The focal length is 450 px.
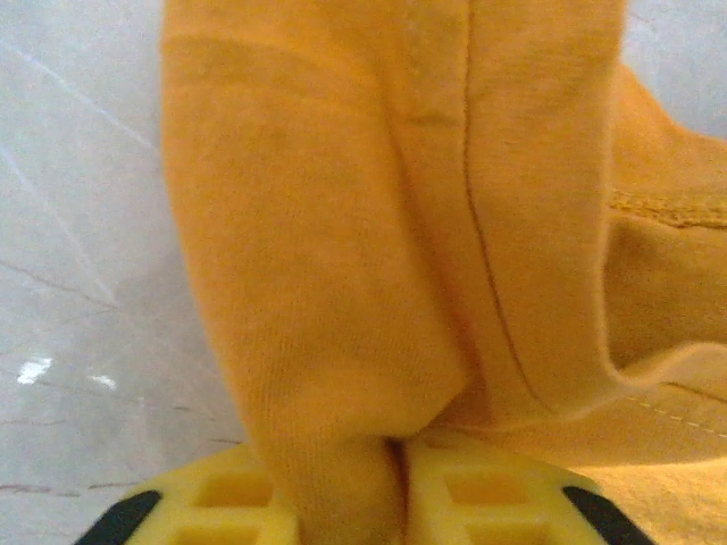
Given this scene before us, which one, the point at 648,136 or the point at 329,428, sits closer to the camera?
the point at 329,428

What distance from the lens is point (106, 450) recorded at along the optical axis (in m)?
0.08

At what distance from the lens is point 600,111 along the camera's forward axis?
0.07 meters

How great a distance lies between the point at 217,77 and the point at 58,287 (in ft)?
0.14

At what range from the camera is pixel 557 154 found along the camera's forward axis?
68mm

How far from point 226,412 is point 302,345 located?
2.7 cm

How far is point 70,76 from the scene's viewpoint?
0.206 feet

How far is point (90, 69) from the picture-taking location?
6.3 centimetres

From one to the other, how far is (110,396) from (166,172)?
4.0 centimetres

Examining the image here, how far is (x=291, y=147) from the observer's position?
63mm

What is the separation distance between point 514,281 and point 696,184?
4.9 centimetres

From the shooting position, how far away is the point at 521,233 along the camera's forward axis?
2.77 inches

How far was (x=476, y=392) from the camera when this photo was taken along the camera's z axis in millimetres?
81

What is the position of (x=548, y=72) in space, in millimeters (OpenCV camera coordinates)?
(28, -30, 65)

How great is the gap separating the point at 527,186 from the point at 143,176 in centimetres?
5.9

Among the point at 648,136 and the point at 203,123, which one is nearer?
the point at 203,123

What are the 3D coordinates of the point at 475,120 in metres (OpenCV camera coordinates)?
(0.017, -0.023, 0.065)

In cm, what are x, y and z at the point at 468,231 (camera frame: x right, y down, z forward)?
(1.8, -0.7, 7.1)

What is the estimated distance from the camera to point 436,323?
7.5cm

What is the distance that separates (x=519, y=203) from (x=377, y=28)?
33mm
